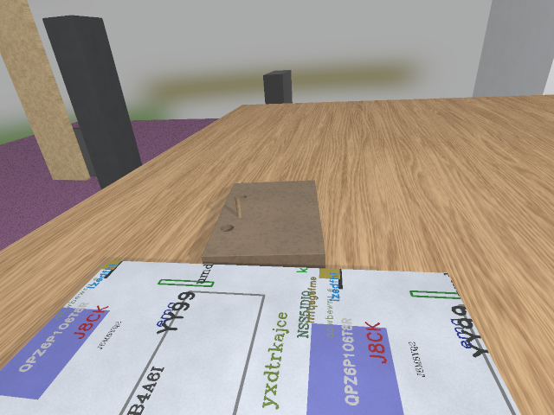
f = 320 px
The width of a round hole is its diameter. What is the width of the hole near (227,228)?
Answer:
1.1 cm.
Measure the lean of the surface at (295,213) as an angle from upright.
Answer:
90 degrees.
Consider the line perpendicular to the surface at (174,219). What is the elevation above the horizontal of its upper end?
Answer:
90 degrees.
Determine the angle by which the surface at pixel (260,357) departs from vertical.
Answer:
90 degrees.
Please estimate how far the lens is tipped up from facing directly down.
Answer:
63 degrees.
